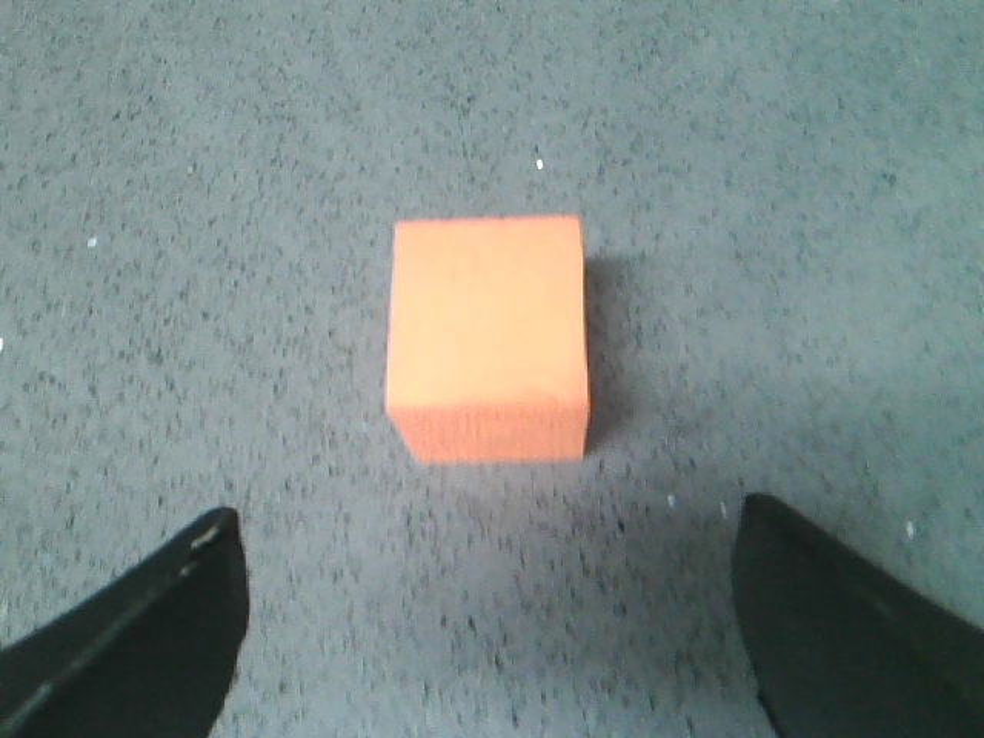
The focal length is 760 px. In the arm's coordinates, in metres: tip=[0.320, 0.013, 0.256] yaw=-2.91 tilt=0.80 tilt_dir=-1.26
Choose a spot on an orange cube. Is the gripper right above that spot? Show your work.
Orange cube: at (486, 362)
Where the gripper would land: (540, 638)
Error right in the picture: about -0.011 m
Error up in the picture: about 0.072 m
Picture right, in the arm's axes = (cos(yaw), sin(yaw)) = (cos(-2.91), sin(-2.91)) = (-0.973, -0.230)
Picture up, in the arm's axes = (-sin(yaw), cos(yaw)) = (0.230, -0.973)
Move = error right * picture right + error up * picture up = -0.011 * (-0.973, -0.230) + 0.072 * (0.230, -0.973) = (0.027, -0.068) m
Target = tip + move = (0.320, 0.013) + (0.027, -0.068) = (0.347, -0.055) m
Distance to move = sqrt(0.027^2 + (-0.068)^2) = 0.073 m
Lined up (within 0.02 m)? 0.073 >= 0.02, so no
